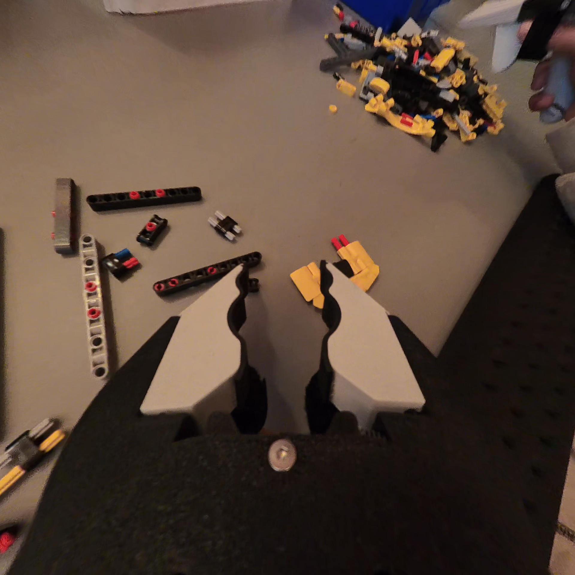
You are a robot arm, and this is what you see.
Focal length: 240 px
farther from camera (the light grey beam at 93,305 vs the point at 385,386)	the light grey beam at 93,305
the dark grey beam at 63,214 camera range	5.9 in
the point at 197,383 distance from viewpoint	2.7 in
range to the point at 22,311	5.2 in
